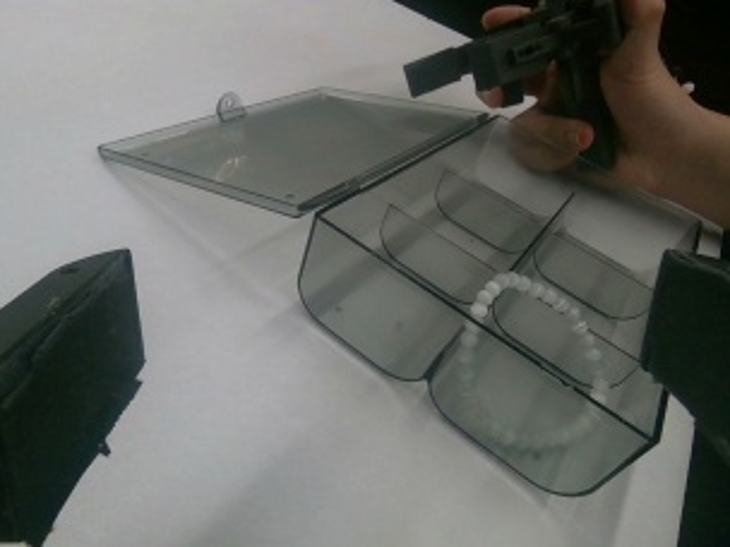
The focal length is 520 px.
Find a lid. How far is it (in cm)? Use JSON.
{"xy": [284, 154], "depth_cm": 27.8}
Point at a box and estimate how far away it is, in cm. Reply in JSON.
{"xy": [479, 265], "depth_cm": 23.7}
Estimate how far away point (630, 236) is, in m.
0.29
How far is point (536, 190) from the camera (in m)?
0.31
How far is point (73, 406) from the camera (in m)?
0.07
